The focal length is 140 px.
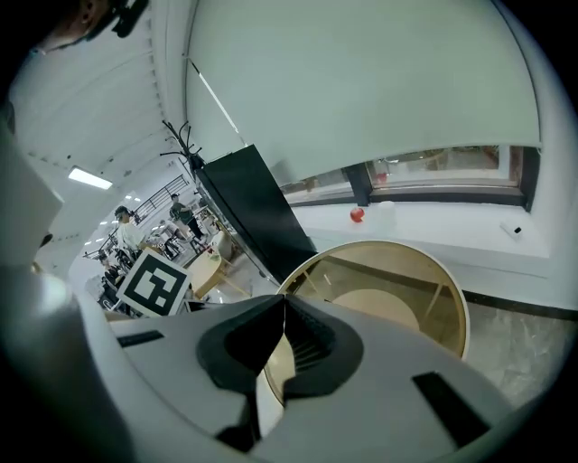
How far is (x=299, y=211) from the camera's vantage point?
1315 millimetres

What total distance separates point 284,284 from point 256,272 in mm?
1098

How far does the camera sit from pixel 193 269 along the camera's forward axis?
1339 millimetres

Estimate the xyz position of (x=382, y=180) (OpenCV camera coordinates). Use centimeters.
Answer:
(61.2, -31.8, 75.4)

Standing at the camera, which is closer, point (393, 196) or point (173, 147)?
point (393, 196)

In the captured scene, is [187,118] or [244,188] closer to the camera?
[244,188]

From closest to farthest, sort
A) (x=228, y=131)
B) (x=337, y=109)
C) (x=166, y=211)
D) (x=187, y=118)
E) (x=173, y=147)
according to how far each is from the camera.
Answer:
(x=337, y=109)
(x=228, y=131)
(x=187, y=118)
(x=173, y=147)
(x=166, y=211)

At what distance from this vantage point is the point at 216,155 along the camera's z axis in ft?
5.83

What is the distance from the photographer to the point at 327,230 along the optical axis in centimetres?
82.6

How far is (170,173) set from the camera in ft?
16.33

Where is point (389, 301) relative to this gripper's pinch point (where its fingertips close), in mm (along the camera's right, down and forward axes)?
(450, 261, 366)

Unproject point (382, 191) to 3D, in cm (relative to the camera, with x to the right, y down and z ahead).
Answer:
(58.2, -23.6, 72.7)

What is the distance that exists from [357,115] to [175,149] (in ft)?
13.31

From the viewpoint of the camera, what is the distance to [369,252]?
0.51 meters

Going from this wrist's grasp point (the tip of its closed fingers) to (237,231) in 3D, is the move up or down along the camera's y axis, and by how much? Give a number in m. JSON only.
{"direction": "up", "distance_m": 0.039}

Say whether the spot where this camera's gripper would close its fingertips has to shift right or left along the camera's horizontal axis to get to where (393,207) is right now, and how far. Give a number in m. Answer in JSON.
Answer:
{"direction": "right", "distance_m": 0.482}

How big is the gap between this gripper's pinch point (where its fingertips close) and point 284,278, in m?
0.91

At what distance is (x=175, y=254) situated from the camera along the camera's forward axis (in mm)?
4406

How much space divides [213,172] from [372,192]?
94.3cm

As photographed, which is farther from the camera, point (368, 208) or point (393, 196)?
point (368, 208)

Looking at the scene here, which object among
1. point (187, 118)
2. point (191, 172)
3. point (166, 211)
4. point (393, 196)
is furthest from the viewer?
point (166, 211)

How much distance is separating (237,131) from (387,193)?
133.3 cm

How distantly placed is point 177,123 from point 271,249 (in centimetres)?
297.2

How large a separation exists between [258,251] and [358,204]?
2.313 feet

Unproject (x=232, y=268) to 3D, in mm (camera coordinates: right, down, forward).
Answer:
(-838, 584, 1942)

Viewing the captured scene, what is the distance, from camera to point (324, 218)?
95.0 centimetres

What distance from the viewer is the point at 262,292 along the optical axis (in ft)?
4.06
